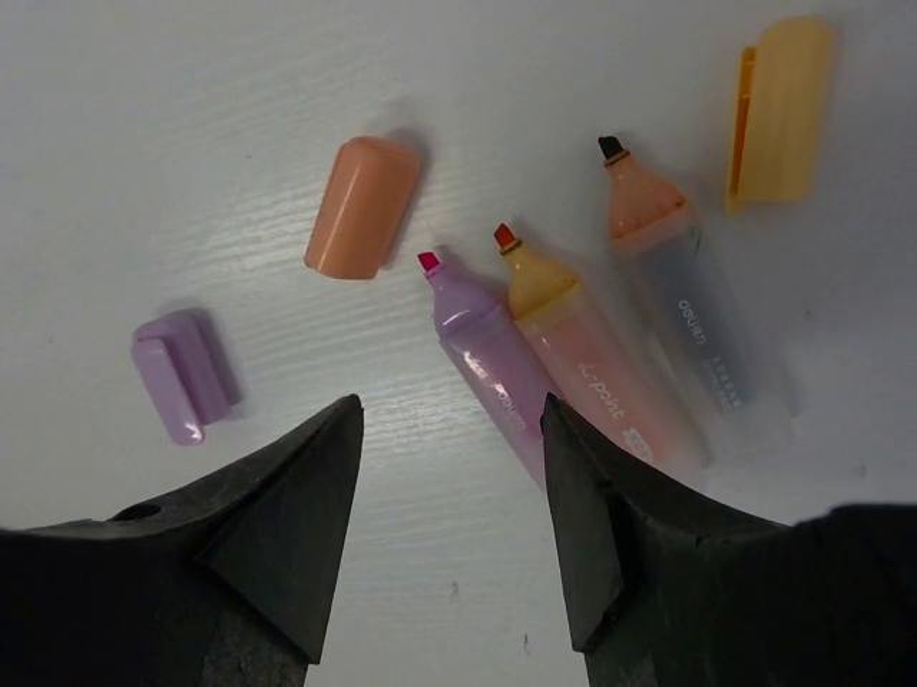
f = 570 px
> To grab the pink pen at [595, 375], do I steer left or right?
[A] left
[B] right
[B] right
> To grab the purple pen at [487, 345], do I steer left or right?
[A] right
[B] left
[A] right
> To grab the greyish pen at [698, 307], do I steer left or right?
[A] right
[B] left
[A] right
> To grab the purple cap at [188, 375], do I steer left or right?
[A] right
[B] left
[B] left
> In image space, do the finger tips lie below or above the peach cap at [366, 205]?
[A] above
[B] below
[B] below
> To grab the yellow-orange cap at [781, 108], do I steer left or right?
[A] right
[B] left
[A] right
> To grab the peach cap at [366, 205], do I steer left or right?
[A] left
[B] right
[A] left
